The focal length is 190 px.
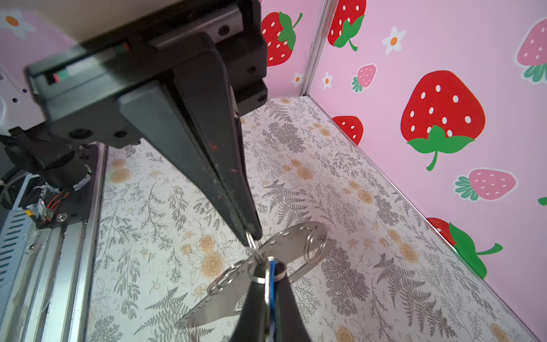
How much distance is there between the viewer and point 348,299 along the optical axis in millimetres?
353

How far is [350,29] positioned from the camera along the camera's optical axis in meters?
0.642

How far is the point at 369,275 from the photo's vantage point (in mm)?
389

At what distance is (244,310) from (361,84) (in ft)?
2.382

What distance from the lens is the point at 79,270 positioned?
314mm

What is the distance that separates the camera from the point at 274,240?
10.1 centimetres

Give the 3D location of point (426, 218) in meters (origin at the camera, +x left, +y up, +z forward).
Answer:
(-0.435, -0.136, 0.533)

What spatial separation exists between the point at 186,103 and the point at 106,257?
1.306ft

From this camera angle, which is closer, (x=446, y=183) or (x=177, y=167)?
(x=177, y=167)

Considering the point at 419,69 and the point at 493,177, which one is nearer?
the point at 493,177

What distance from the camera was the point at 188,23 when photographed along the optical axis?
3.39 inches

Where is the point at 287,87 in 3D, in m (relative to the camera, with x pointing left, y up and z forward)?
(-0.075, 0.330, 0.855)

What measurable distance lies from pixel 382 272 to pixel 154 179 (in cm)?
53.9

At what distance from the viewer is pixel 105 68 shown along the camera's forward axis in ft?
0.248

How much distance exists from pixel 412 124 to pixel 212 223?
572 mm

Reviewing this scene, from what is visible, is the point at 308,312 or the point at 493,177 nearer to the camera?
the point at 308,312

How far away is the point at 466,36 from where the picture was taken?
0.405 meters
